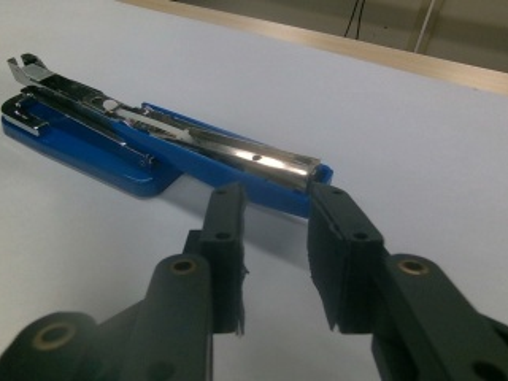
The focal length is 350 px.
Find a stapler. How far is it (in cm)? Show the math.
Pixel: (132, 146)
Edges: (142, 196), (172, 112)
Apparent span = sqrt((172 - 142)**2 + (196 - 112)**2) = 89 px
Real span ~ 4.7 cm
Depth = focal length * real span / apparent span = 350 * 4.7 / 89 = 18.5 cm
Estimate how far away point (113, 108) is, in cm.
19.0
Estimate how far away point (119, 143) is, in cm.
18.7
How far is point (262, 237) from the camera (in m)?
0.166
